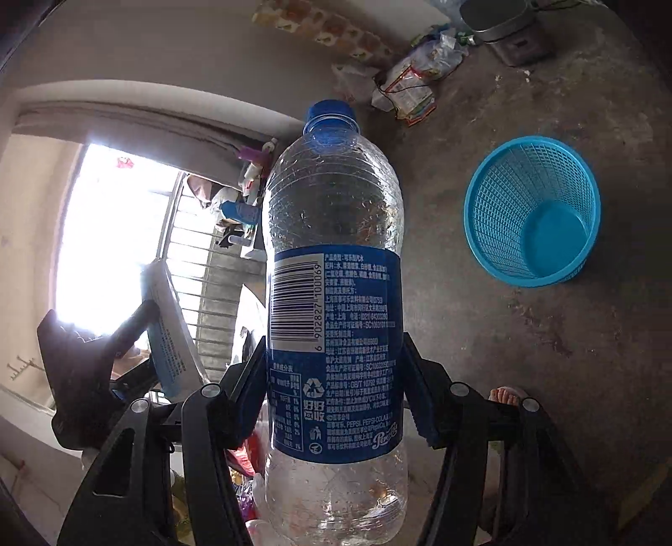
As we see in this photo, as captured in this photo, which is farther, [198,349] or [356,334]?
[198,349]

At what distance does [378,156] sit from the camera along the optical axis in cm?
11.1

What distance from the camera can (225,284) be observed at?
2396mm

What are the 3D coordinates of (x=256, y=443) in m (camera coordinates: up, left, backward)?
(-0.286, 0.133, -0.367)

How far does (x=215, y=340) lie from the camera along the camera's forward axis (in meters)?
2.389

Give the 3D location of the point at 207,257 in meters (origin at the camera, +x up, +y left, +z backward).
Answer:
(0.199, 1.211, -2.286)

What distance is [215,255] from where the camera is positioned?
232.1 centimetres

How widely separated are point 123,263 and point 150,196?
0.741 metres

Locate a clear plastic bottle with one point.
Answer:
(332, 294)

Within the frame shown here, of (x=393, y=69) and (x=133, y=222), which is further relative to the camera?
(x=133, y=222)

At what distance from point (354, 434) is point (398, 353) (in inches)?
1.35

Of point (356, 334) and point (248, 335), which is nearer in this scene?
point (356, 334)

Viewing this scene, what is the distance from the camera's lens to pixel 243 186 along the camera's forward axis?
4.335 ft

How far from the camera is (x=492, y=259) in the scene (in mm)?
373

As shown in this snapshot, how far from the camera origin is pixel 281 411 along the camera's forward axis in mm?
84

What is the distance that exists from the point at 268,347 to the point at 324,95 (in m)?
1.385

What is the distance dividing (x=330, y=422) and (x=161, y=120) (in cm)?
163.2

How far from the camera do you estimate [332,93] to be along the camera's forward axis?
1101 mm

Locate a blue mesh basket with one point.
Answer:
[496,235]
